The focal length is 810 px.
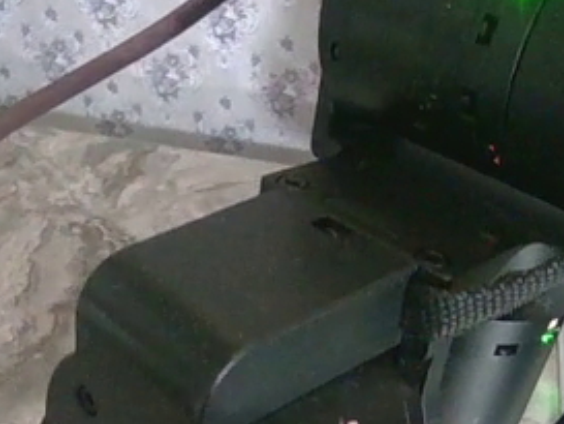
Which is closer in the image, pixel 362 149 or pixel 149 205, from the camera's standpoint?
pixel 362 149

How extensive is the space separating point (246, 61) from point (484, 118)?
627mm

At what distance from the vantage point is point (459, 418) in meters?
0.19

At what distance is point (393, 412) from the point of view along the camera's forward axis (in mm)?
152

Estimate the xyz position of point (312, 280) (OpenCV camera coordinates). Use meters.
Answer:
(0.006, 0.012, 0.141)

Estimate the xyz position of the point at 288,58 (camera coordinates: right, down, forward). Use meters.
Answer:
(0.007, -0.140, 0.757)

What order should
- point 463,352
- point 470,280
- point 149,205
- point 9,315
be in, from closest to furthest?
point 470,280 < point 463,352 < point 9,315 < point 149,205

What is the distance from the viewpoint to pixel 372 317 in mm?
145

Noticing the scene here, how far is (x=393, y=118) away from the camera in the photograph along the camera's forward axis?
178 millimetres

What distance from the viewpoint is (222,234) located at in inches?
5.98

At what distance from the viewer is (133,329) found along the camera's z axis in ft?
0.44

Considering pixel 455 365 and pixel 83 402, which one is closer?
pixel 83 402

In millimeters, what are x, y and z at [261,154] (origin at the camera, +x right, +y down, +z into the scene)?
(-19, -56, 810)

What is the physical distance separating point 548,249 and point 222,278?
6.5 centimetres

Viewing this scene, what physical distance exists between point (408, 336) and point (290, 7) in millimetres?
613

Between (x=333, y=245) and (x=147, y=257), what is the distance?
3.5 cm

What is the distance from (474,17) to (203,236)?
66mm

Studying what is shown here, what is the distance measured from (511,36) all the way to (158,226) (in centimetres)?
48.6

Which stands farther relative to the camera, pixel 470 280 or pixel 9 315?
pixel 9 315

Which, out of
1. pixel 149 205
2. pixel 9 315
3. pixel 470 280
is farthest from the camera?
pixel 149 205

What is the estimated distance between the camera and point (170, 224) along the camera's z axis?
24.37 inches

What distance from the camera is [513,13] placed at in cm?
15.1

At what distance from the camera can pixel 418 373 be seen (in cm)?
15.7
